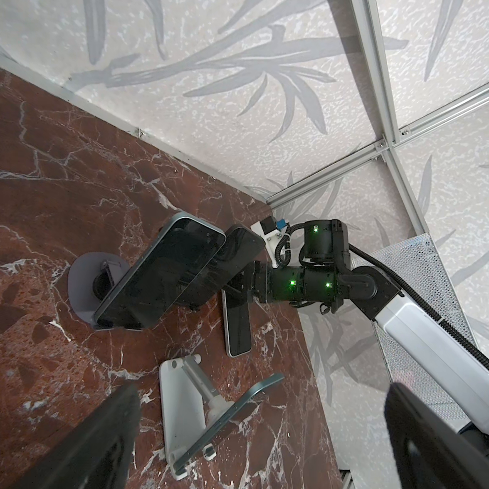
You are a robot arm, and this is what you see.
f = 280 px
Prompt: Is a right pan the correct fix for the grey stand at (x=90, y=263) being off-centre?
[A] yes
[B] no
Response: B

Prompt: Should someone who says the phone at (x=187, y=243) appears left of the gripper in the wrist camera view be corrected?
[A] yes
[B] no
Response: B

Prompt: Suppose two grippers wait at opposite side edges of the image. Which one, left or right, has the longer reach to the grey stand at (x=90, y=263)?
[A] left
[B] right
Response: B

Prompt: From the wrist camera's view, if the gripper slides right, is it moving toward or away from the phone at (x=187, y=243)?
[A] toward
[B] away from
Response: B

